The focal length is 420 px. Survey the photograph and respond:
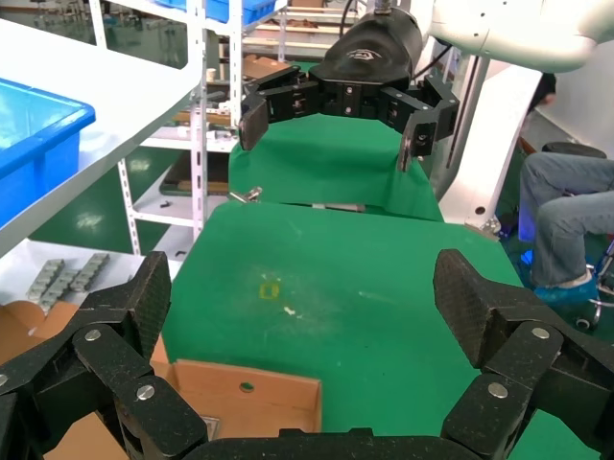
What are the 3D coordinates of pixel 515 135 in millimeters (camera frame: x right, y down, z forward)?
(858, -391, 1801)

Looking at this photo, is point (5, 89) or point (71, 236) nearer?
point (5, 89)

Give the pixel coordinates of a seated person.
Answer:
(603,202)

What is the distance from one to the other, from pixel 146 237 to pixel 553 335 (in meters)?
2.111

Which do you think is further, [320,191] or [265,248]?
[320,191]

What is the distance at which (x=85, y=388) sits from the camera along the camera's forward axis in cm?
9.8

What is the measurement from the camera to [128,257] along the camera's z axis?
0.936 m

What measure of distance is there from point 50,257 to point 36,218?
673 millimetres

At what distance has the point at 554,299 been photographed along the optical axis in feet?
6.822

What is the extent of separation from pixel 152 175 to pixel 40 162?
245.5 centimetres

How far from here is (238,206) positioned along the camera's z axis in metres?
0.905

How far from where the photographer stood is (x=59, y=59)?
62.7 cm

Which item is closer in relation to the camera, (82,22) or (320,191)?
(320,191)

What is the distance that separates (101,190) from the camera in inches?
94.02

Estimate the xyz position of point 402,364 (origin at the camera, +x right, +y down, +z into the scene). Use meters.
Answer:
(0.131, 0.187, 0.587)

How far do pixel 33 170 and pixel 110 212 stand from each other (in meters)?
2.074

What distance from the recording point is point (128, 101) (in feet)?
1.918

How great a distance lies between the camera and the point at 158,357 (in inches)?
19.09
